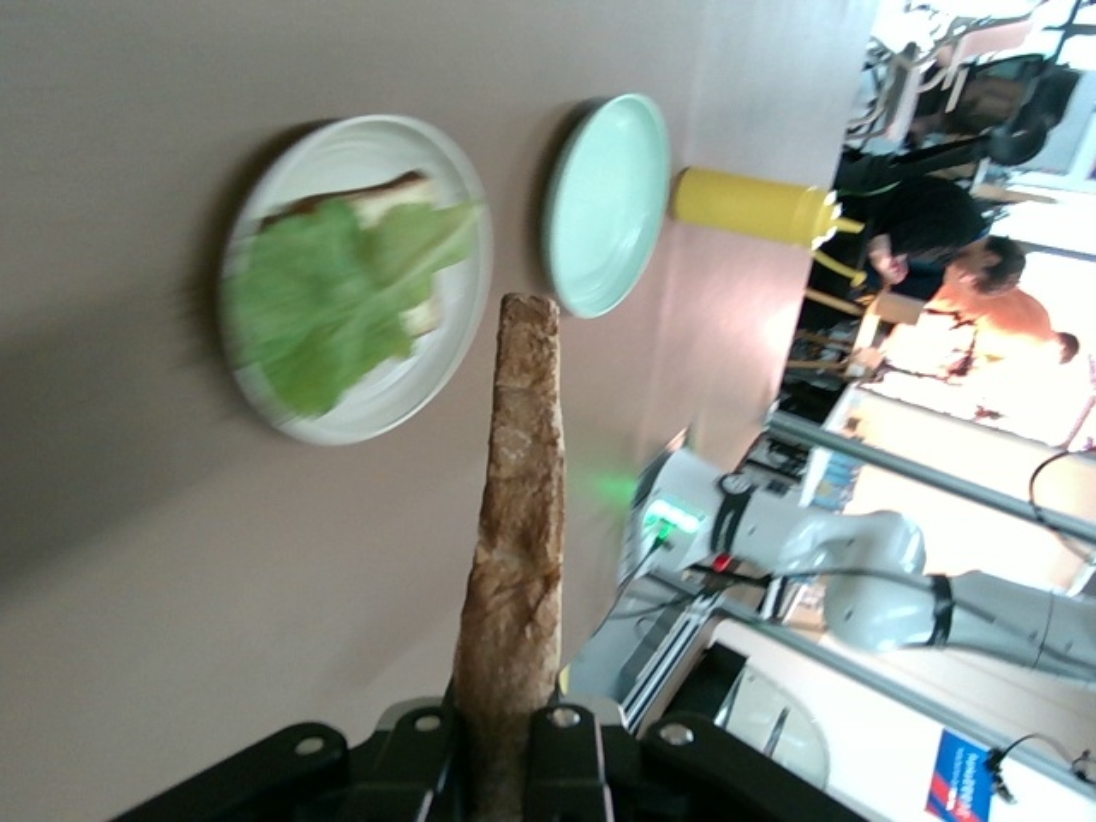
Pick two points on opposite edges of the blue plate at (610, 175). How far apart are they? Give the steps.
Physical span ≈ 19.7 cm
Edges: (587, 318), (624, 95)
Apparent span = √((624 − 587)² + (318 − 95)²) = 226 px
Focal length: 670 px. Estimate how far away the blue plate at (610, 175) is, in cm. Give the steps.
Distance = focal length × physical span ÷ apparent span = 670 × 19.7 ÷ 226 = 58.4 cm
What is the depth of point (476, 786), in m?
0.116
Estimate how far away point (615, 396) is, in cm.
83.2
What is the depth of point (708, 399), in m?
1.185
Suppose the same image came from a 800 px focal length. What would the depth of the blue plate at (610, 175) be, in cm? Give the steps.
Distance = focal length × physical span ÷ apparent span = 800 × 19.7 ÷ 226 = 69.7 cm
